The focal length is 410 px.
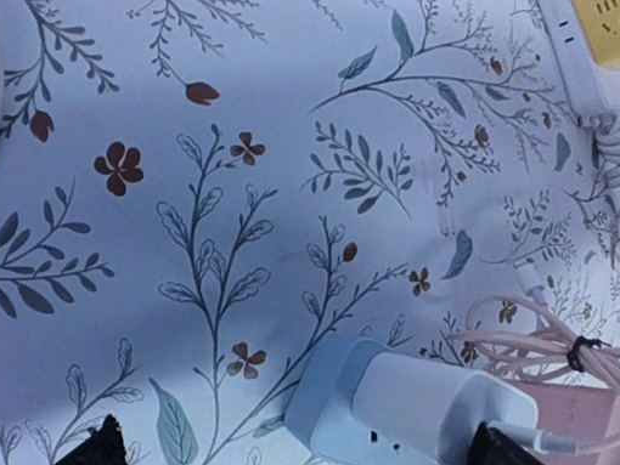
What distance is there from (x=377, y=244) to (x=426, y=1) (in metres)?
0.137

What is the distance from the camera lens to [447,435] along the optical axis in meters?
0.090

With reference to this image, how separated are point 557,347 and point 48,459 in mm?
187

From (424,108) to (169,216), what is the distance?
0.413 feet

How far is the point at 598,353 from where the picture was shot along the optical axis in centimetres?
11.6

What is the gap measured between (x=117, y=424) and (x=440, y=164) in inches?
6.80

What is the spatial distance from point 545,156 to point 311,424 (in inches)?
8.42

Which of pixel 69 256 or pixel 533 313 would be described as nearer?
pixel 69 256

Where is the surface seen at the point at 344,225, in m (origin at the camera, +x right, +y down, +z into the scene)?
(0.013, -0.003, 0.161)

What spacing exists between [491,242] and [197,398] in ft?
0.522

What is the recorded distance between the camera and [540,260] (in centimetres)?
22.2

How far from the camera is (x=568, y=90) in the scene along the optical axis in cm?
25.4

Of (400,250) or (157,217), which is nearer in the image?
(157,217)

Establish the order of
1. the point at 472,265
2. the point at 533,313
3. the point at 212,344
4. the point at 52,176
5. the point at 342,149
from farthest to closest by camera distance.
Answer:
1. the point at 533,313
2. the point at 472,265
3. the point at 342,149
4. the point at 212,344
5. the point at 52,176

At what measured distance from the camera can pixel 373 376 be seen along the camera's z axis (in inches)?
4.72

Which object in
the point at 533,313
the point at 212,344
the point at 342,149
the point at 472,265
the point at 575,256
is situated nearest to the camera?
the point at 212,344

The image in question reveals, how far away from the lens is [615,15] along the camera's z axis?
0.201 meters

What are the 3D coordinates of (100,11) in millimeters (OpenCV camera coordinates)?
(-75, -81, 123)

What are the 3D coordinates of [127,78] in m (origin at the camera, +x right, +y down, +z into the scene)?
(-0.063, -0.054, 0.127)

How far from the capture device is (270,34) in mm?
152

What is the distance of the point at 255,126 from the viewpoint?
147 millimetres

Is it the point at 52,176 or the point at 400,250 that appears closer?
the point at 52,176

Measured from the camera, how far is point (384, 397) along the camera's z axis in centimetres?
11.1
